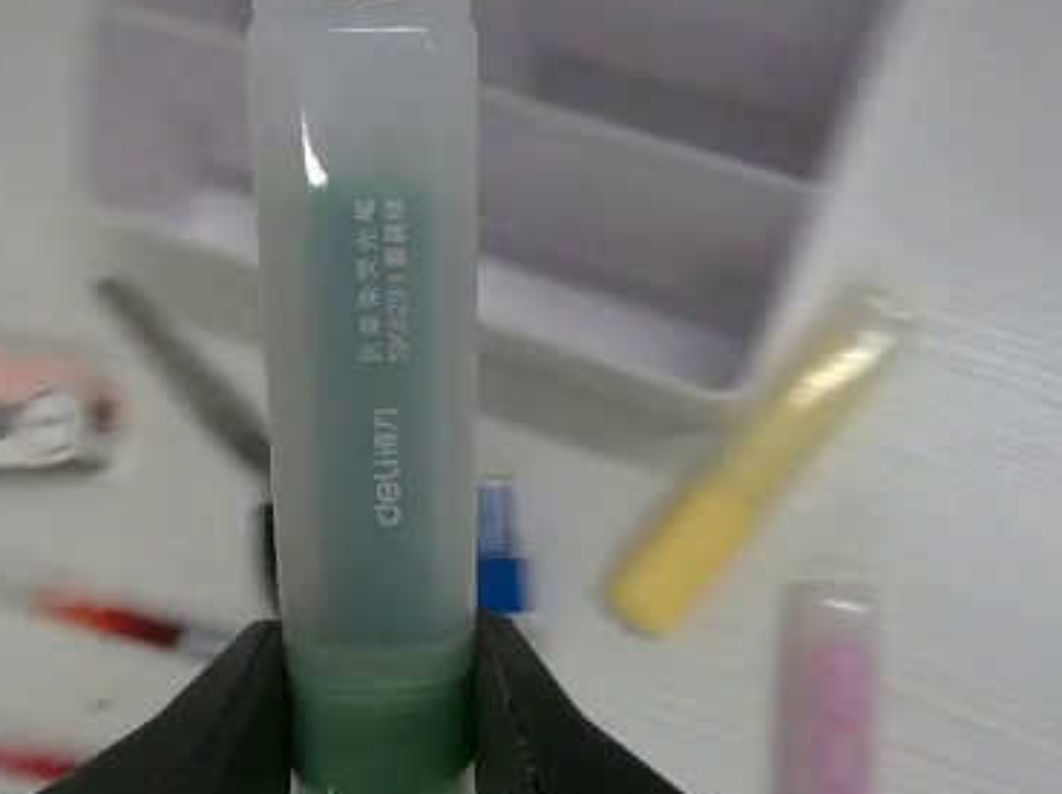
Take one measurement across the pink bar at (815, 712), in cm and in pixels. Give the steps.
Physical span ≈ 2.6 cm
Endpoints: (782, 711), (874, 715)
Span in pixels = √((874 − 782)² + (715 − 711)²) = 92 px
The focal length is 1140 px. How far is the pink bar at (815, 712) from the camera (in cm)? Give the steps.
Depth = focal length × physical span / span in pixels = 1140 × 2.6 / 92 = 32.2 cm
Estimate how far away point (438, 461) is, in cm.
12.9
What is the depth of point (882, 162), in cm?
33.6
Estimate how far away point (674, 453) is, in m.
0.342
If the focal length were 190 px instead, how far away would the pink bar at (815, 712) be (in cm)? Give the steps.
Depth = focal length × physical span / span in pixels = 190 × 2.6 / 92 = 5.4 cm
